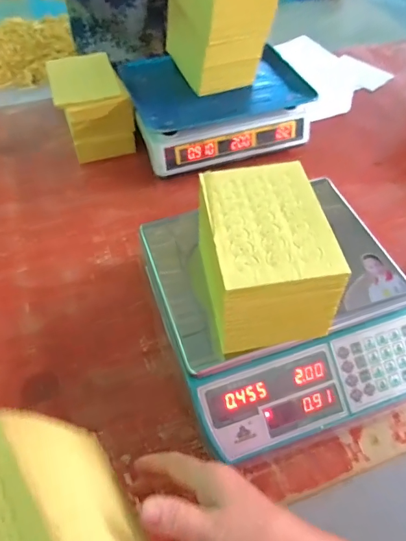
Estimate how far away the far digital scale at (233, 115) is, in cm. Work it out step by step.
Edge pixels: (139, 131), (316, 92)
True size: about 35.7 cm
Size in pixels = sqrt((316 - 139)^2 + (131 - 92)^2) = 181 px
Focal length: about 390 px
Distance from the camera = focal length * true size / size in pixels = 390 * 35.7 / 181 = 76.9 cm
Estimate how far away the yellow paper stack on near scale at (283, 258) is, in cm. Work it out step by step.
Edge pixels: (268, 164), (268, 347)
True size: about 20.3 cm
Size in pixels = 347 - 164 = 183 px
Distance from the camera = focal length * true size / size in pixels = 390 * 20.3 / 183 = 43.3 cm
